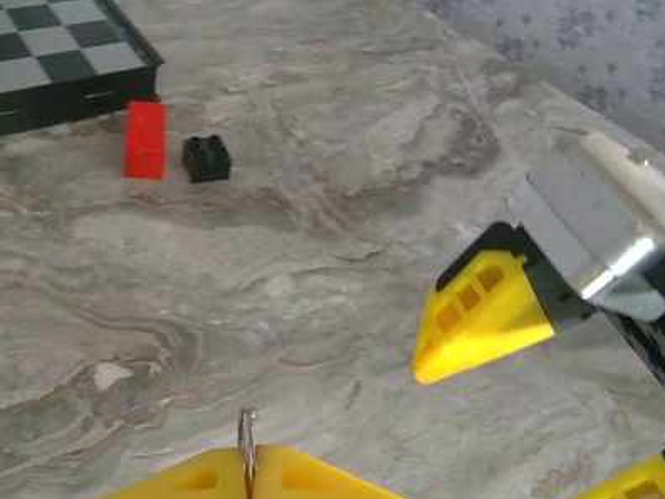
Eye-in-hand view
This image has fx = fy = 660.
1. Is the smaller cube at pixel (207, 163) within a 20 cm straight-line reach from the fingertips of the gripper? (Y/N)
N.
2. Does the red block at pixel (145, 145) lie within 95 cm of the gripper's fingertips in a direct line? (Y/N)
Y.
